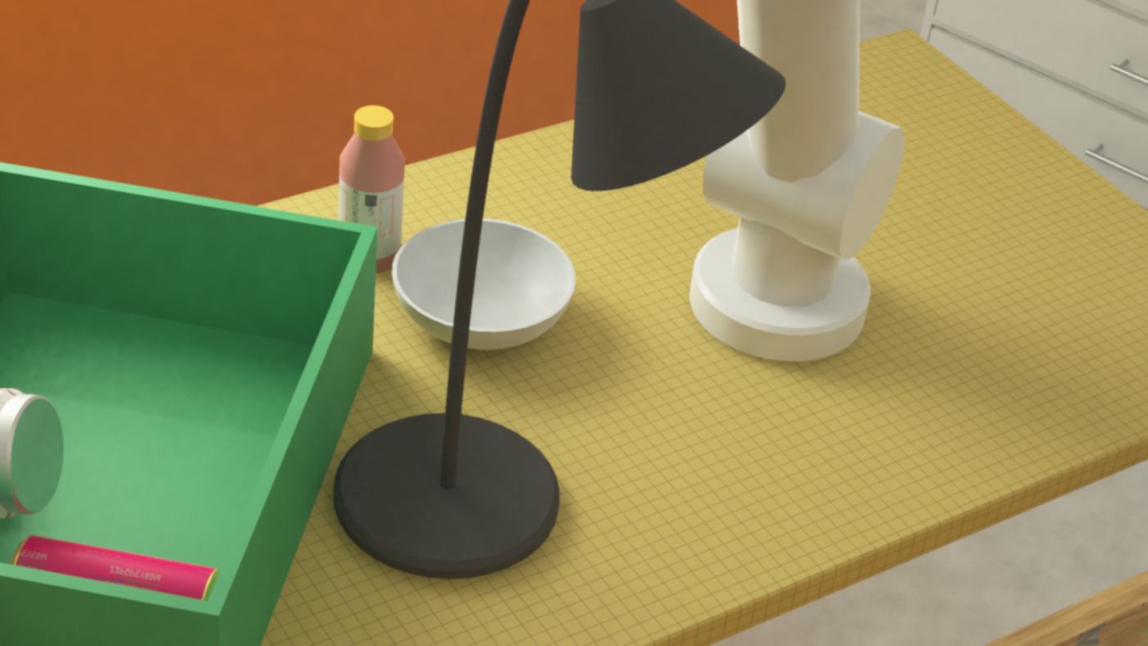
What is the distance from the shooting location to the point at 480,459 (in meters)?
1.506

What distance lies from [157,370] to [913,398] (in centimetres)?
58.5

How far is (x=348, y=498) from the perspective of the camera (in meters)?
1.463

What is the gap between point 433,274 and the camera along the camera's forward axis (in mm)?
1675

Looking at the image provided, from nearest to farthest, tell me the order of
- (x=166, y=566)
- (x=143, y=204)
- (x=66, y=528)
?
(x=166, y=566) < (x=66, y=528) < (x=143, y=204)

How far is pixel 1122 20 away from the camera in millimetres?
3113

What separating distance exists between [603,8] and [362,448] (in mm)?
458

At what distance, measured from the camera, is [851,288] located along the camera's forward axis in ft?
5.498

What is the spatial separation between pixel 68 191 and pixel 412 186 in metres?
0.336

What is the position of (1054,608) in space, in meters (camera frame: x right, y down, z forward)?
(0.594, 0.353, 2.571)

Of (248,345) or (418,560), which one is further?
(248,345)

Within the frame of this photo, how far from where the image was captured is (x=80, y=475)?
4.849 ft

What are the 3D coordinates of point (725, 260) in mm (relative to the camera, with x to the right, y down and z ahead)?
(123, -51, 1690)

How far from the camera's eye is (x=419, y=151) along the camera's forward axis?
218.1cm

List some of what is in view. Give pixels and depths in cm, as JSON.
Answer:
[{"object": "bottle", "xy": [374, 181], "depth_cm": 163.4}]

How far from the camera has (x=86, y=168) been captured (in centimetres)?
196.4

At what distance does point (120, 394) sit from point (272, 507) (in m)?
0.265
